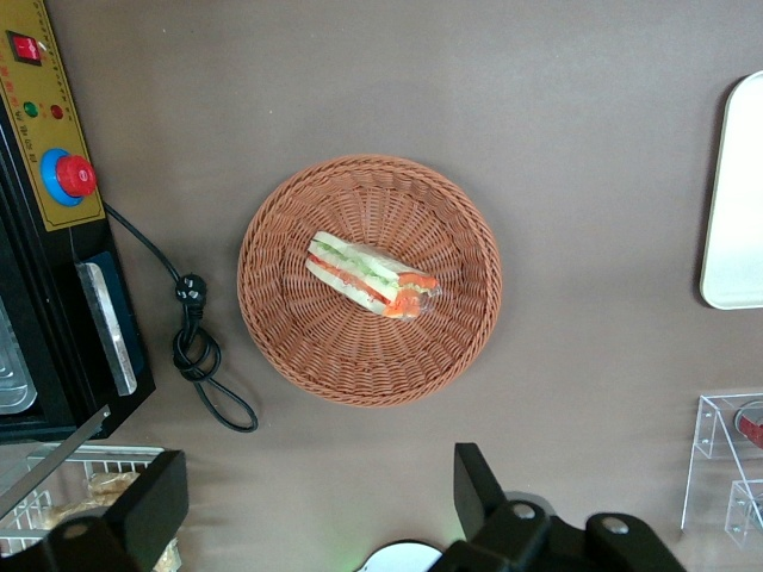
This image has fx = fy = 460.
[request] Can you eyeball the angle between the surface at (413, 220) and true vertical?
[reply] Approximately 84 deg.
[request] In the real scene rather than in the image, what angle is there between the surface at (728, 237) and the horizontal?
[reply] Approximately 1 deg.
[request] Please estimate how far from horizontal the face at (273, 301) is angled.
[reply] Approximately 55 deg.
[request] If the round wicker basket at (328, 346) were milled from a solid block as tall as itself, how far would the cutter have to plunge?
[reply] Approximately 4.1 centimetres.
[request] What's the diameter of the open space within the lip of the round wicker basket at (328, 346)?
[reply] Approximately 27.4 centimetres.
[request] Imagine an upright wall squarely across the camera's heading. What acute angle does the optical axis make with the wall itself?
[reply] Approximately 16 deg.
